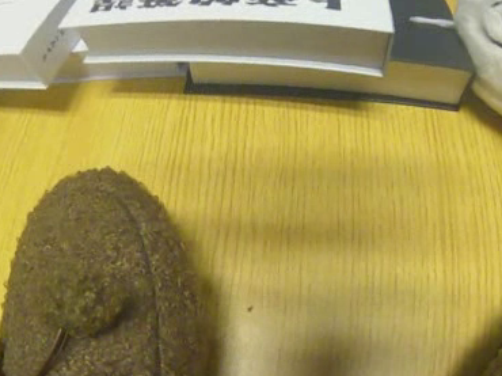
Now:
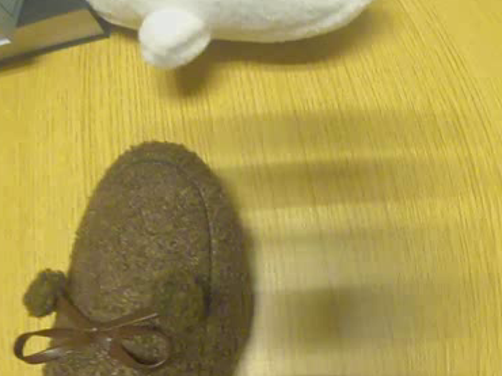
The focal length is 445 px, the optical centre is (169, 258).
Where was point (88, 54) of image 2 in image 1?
[438, 126]
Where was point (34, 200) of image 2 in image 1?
[374, 304]
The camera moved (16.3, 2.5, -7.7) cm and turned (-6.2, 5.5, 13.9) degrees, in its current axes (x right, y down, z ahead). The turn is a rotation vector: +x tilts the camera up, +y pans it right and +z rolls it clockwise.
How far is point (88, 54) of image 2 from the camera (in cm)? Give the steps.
Match in image 1: (438, 126)
Lens distortion: too large to triangulate
Depth: about 28.8 cm
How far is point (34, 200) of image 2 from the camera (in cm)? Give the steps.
Match in image 1: (374, 304)
Lens distortion: too large to triangulate
Depth: about 27.4 cm
